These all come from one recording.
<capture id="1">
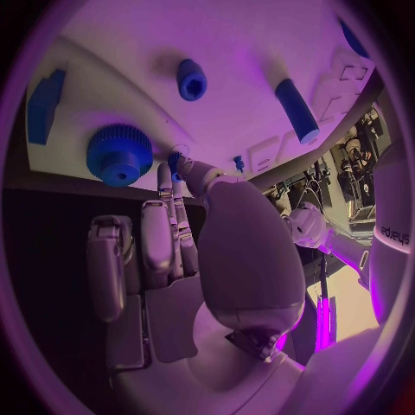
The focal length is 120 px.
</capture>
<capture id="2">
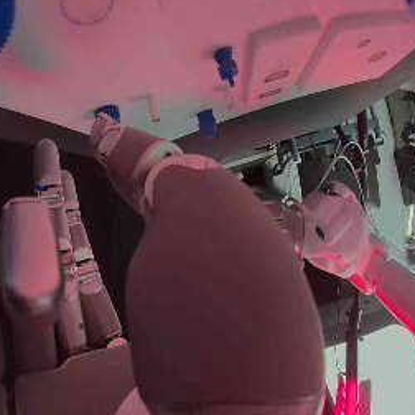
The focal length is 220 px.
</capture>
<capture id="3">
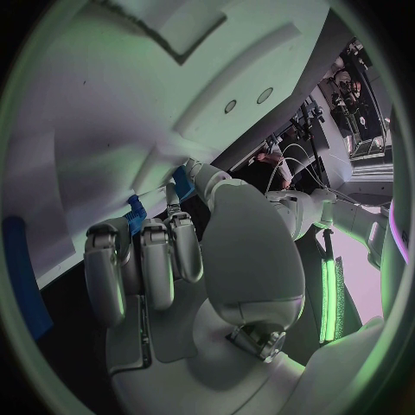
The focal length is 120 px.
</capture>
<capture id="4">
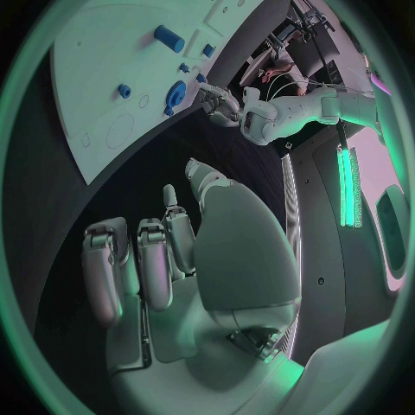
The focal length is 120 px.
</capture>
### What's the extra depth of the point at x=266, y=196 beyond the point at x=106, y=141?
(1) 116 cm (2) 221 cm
1

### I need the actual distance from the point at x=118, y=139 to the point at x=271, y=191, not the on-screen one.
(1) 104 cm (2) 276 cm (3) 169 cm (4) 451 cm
3

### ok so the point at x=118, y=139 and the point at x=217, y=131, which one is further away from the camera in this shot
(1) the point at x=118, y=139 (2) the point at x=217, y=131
2

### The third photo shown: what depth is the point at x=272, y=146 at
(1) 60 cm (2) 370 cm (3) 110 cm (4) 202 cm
3

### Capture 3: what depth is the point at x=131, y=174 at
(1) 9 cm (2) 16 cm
1

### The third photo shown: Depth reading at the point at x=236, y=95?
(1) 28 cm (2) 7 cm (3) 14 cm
2

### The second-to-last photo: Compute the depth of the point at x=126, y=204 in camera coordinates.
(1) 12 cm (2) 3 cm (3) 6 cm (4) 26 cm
1

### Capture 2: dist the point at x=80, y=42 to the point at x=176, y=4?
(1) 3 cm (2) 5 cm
2

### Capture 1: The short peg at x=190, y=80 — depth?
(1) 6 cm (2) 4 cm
2

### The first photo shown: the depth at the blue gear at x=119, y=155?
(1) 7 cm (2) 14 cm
1

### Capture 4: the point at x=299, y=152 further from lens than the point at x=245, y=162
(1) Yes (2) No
1

